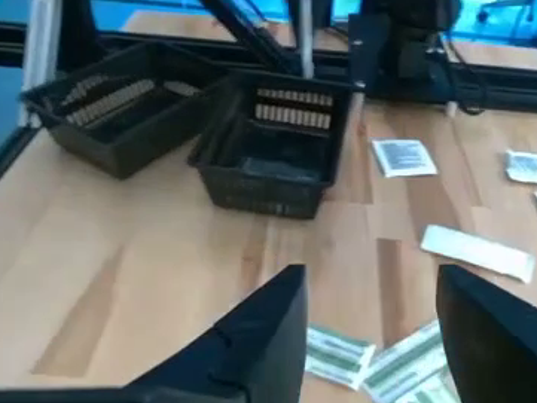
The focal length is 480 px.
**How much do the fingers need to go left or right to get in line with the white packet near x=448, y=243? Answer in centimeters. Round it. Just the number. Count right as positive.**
8

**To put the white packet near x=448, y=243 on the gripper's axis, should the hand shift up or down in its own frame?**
down

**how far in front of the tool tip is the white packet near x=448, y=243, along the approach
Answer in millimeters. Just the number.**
263

